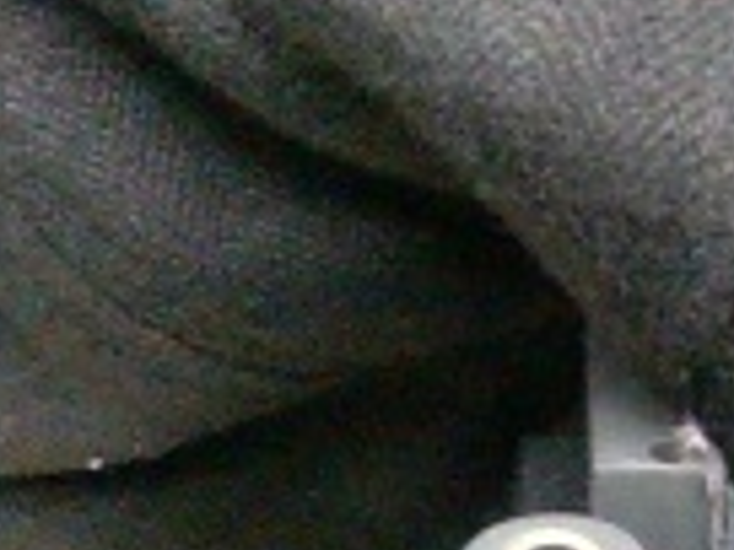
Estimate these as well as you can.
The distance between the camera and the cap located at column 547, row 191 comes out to 8 cm.
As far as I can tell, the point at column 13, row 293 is 10 cm from the camera.
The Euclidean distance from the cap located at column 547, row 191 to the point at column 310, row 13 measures 2 cm.
